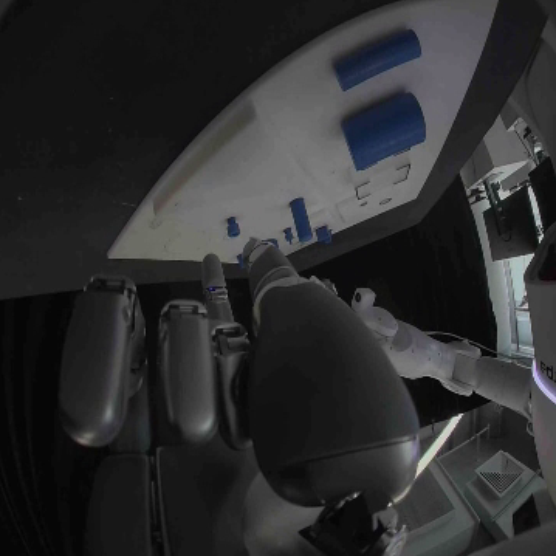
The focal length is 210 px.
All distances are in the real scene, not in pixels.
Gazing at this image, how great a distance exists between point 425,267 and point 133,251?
1.547 m

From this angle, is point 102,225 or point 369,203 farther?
point 369,203

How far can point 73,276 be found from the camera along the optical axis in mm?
214

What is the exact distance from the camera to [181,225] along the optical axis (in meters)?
0.219

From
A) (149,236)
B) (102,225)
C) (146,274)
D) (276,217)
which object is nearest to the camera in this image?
(102,225)

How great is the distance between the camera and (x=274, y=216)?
0.834 ft

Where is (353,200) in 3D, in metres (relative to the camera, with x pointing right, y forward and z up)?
(0.119, 0.312, 0.098)

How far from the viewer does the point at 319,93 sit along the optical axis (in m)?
0.121

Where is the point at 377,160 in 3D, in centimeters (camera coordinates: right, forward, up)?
(7.9, 14.9, 7.6)

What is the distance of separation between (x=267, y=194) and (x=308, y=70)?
10.5cm

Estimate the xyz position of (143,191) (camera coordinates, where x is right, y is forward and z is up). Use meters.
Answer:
(-0.116, 0.155, 0.063)

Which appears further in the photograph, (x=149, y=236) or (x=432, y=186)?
(x=432, y=186)

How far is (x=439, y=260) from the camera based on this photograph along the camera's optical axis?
3.936 feet

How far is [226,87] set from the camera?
4.20 inches

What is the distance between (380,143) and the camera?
0.457 feet

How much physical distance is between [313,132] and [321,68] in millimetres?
53

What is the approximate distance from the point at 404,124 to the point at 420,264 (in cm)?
136.8

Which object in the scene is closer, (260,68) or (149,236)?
(260,68)

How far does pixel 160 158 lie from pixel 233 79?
0.072 metres

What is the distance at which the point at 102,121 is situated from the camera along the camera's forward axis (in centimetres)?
8.5

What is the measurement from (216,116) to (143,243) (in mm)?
165

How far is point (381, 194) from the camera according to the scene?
11.87 inches

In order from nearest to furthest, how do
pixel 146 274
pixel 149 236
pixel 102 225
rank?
pixel 102 225
pixel 149 236
pixel 146 274
